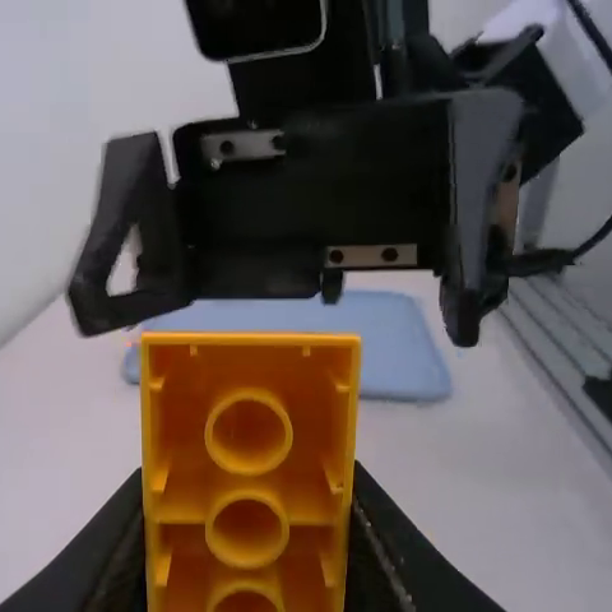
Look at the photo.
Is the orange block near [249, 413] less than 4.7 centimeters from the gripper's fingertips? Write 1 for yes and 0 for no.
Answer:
1
